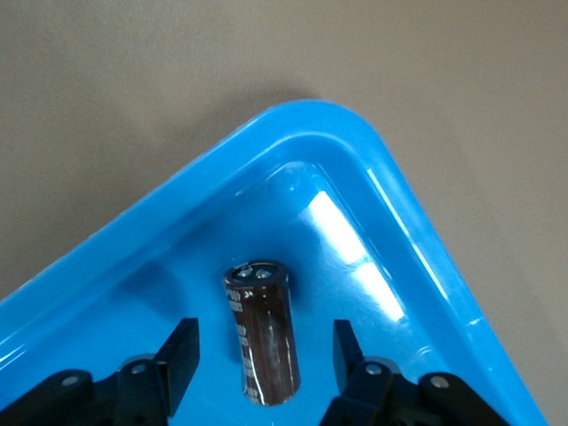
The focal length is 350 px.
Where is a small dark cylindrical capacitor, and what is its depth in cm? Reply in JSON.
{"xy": [257, 284], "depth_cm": 14.6}
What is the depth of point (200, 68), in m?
0.148
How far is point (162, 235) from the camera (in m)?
0.139
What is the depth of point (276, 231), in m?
0.166
